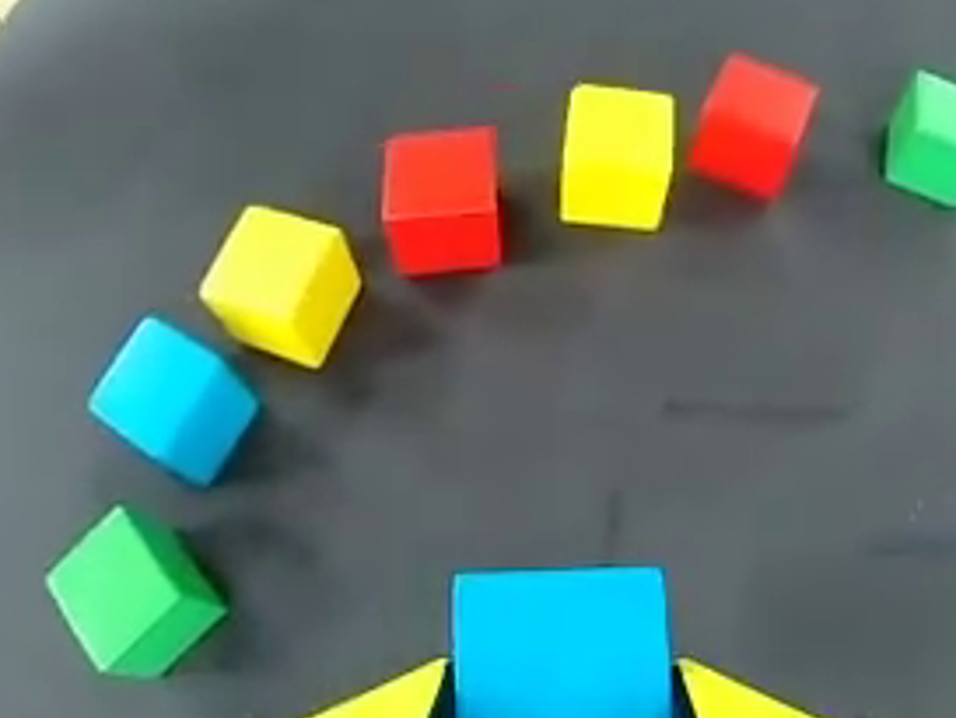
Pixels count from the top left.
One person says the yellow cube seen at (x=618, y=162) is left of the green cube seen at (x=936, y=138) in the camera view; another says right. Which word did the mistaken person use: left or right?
right

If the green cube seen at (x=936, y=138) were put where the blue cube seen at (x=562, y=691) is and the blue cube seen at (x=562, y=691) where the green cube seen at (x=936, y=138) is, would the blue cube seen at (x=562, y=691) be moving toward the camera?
no

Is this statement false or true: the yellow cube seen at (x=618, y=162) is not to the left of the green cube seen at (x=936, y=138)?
false

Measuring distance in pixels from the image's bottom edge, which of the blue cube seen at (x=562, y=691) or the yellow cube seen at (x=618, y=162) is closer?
the blue cube

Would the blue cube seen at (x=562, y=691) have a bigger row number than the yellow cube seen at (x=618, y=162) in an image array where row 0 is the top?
yes

